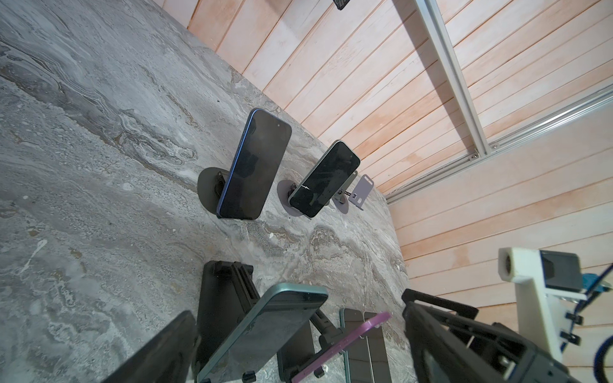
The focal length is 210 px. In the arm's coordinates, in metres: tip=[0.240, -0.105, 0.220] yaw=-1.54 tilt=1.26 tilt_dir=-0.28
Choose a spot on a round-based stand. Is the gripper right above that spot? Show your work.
Round-based stand: at (207, 178)
Where the gripper would land: (157, 350)
Error right in the image ≈ -0.008 m, ignoring height (the point only appears right of the landing spot because of the viewpoint)
Error up in the image ≈ 0.206 m
Image right, in the arm's axes = (cos(yaw), sin(yaw)) = (cos(-1.54), sin(-1.54)) = (0.031, -1.000)
Image up, in the arm's axes = (-sin(yaw), cos(yaw)) = (1.000, 0.031)
Move = error right × image right + error up × image up = -0.008 × (0.031, -1.000) + 0.206 × (1.000, 0.031) = (0.206, 0.014) m
Goal = tip + move = (0.240, -0.105) + (0.206, 0.014) = (0.446, -0.091) m
Length of the move = √(0.206² + 0.014²) = 0.206 m
Lined up (within 0.02 m)? 0.206 ≥ 0.02, so no
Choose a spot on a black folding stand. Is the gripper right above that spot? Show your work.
Black folding stand: at (228, 291)
Where the gripper would land: (157, 350)
Error right in the image ≈ 0.061 m
Error up in the image ≈ 0.063 m
Image right, in the arm's axes = (cos(yaw), sin(yaw)) = (cos(-1.54), sin(-1.54)) = (0.031, -1.000)
Image up, in the arm's axes = (-sin(yaw), cos(yaw)) = (1.000, 0.031)
Move = error right × image right + error up × image up = 0.061 × (0.031, -1.000) + 0.063 × (1.000, 0.031) = (0.065, -0.059) m
Goal = tip + move = (0.240, -0.105) + (0.065, -0.059) = (0.305, -0.164) m
Length of the move = √(0.065² + (-0.059)²) = 0.088 m
Lined up (within 0.02 m)? 0.088 ≥ 0.02, so no
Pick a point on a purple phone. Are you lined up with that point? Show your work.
Purple phone: at (382, 317)
Where the gripper would land: (157, 350)
Error right in the image ≈ 0.185 m
Error up in the image ≈ 0.031 m
Image right, in the arm's axes = (cos(yaw), sin(yaw)) = (cos(-1.54), sin(-1.54)) = (0.031, -1.000)
Image up, in the arm's axes = (-sin(yaw), cos(yaw)) = (1.000, 0.031)
Move = error right × image right + error up × image up = 0.185 × (0.031, -1.000) + 0.031 × (1.000, 0.031) = (0.037, -0.184) m
Goal = tip + move = (0.240, -0.105) + (0.037, -0.184) = (0.277, -0.289) m
Length of the move = √(0.037² + (-0.184)²) = 0.188 m
Lined up (within 0.02 m)? 0.188 ≥ 0.02, so no
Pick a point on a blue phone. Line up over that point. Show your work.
Blue phone: at (267, 133)
Where the gripper would land: (157, 350)
Error right in the image ≈ 0.015 m
Error up in the image ≈ 0.214 m
Image right, in the arm's axes = (cos(yaw), sin(yaw)) = (cos(-1.54), sin(-1.54)) = (0.031, -1.000)
Image up, in the arm's axes = (-sin(yaw), cos(yaw)) = (1.000, 0.031)
Move = error right × image right + error up × image up = 0.015 × (0.031, -1.000) + 0.214 × (1.000, 0.031) = (0.214, -0.008) m
Goal = tip + move = (0.240, -0.105) + (0.214, -0.008) = (0.454, -0.113) m
Length of the move = √(0.214² + (-0.008)²) = 0.214 m
Lined up before the move (within 0.02 m)? 0.214 ≥ 0.02, so no
